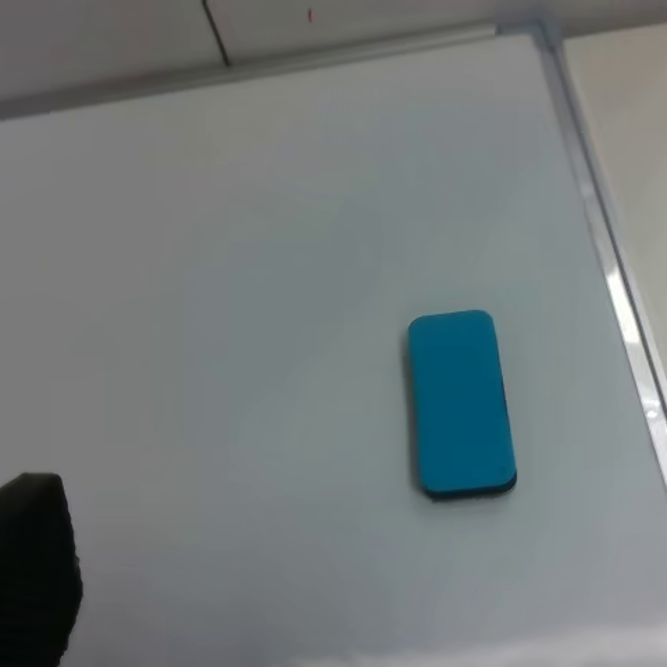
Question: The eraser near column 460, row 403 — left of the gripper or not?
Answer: no

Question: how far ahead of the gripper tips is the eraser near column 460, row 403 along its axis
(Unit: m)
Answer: 0.320 metres forward.

